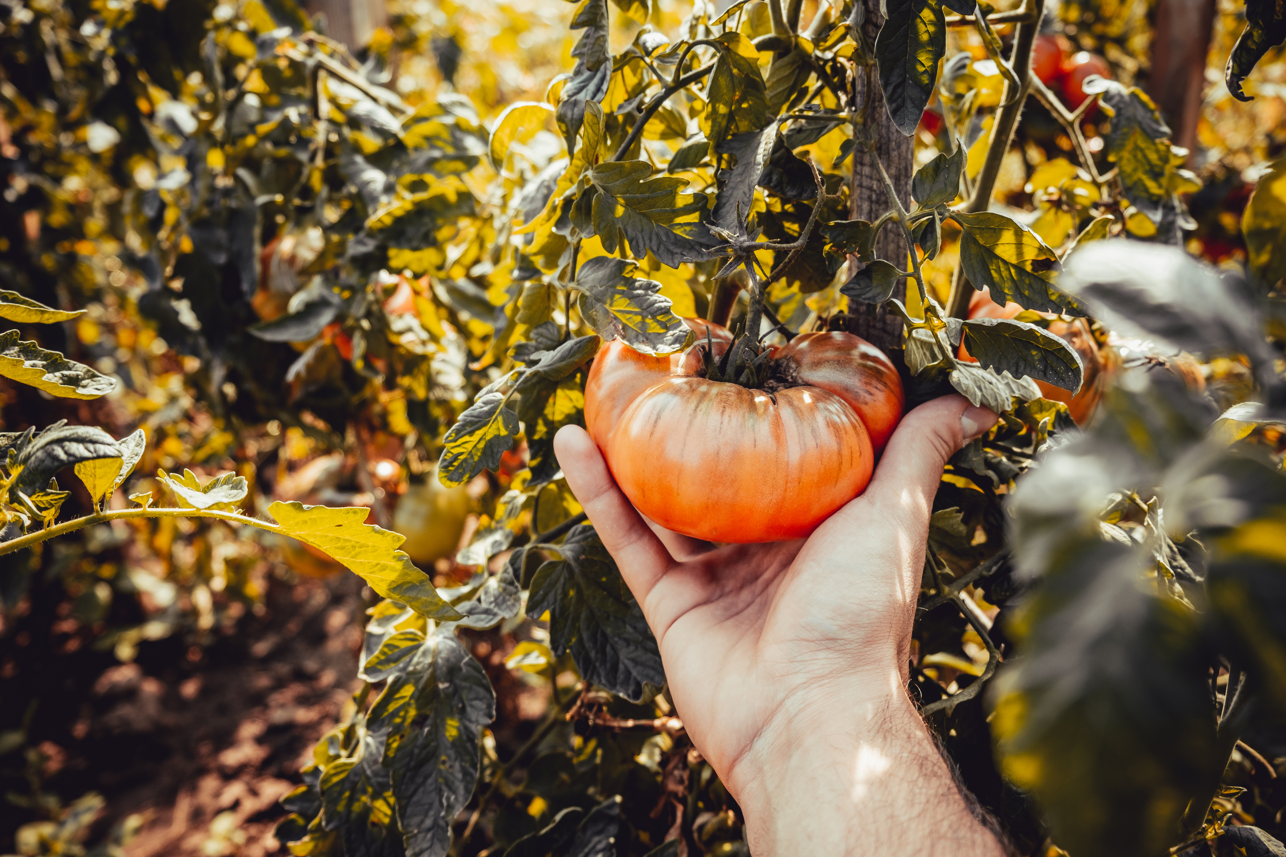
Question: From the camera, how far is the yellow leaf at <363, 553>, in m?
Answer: approximately 0.266m

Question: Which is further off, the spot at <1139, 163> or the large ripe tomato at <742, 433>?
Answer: the spot at <1139, 163>

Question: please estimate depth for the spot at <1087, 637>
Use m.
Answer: approximately 0.127m

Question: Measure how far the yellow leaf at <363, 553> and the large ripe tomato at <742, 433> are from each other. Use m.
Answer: approximately 0.130m

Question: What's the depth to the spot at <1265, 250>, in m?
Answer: approximately 0.165m

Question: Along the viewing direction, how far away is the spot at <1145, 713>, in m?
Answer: approximately 0.124m

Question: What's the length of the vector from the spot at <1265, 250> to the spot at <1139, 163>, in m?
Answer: approximately 0.223m

